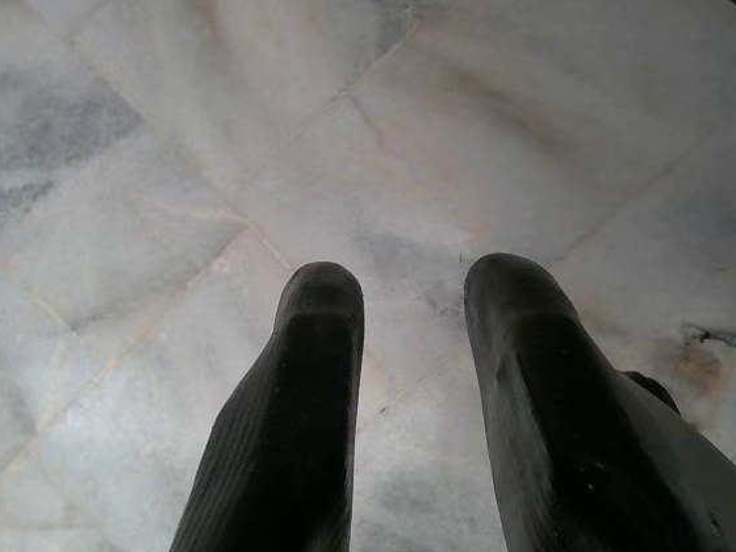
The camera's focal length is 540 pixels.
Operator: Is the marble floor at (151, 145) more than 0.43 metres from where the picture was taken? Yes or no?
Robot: yes
